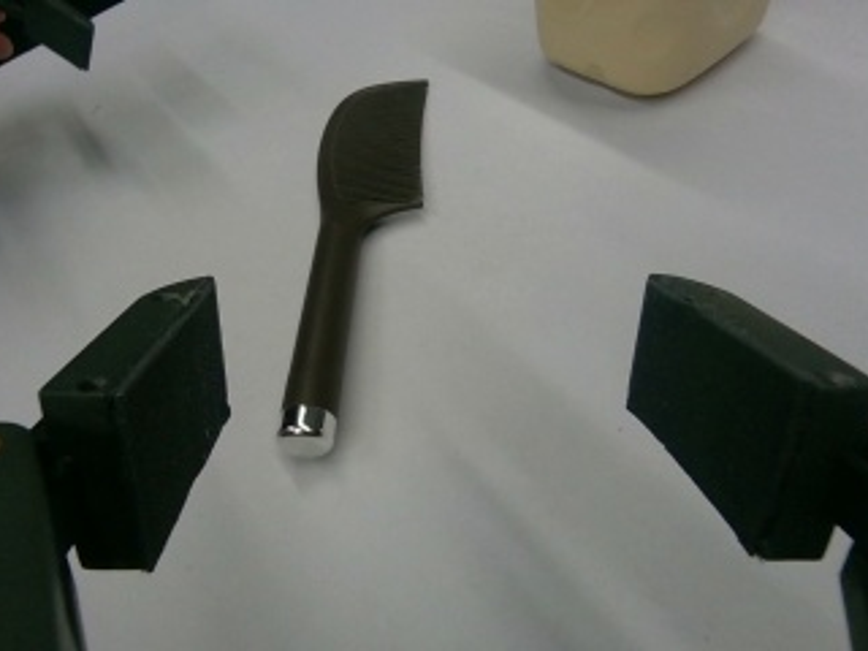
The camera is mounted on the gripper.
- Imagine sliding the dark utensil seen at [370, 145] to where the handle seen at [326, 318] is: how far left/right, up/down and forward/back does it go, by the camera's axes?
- left 13 mm, down 86 mm, back 77 mm
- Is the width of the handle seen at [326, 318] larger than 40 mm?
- nope
